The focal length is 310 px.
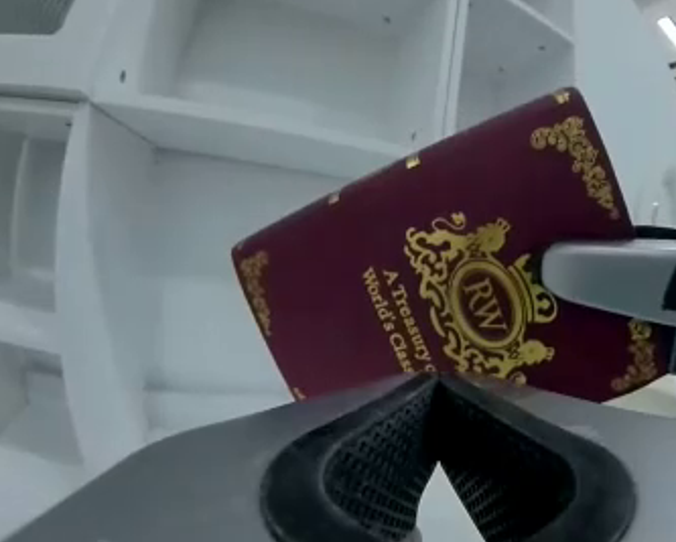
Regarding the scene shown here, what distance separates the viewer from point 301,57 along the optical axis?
50.7cm

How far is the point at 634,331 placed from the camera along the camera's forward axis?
0.10m

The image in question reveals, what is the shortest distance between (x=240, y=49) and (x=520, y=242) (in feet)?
1.95

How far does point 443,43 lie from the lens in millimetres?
324

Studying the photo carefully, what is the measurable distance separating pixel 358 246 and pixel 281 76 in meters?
0.51

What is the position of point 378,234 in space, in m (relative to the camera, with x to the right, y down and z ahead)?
(0.019, -0.018, 0.150)

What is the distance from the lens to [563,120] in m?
0.10

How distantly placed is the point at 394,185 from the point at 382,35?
0.58 meters

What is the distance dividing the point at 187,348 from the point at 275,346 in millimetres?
452

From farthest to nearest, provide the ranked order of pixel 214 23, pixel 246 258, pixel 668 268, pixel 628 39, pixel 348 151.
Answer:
1. pixel 628 39
2. pixel 214 23
3. pixel 348 151
4. pixel 246 258
5. pixel 668 268

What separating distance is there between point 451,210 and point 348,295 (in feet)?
0.23

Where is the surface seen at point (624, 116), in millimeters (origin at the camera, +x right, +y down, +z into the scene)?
(992, -538, 687)

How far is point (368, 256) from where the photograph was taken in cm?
15.4

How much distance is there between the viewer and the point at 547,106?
0.323 ft

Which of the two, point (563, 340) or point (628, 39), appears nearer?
point (563, 340)

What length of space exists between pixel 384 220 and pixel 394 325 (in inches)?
2.11

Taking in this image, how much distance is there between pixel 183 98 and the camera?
486mm

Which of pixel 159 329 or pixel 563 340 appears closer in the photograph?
pixel 563 340

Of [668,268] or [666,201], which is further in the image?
[666,201]

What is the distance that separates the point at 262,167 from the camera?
53.9 cm

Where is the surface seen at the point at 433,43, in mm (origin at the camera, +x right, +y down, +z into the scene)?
(119, -324, 348)

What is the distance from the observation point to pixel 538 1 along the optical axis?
1.394 feet

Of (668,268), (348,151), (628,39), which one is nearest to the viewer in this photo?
(668,268)
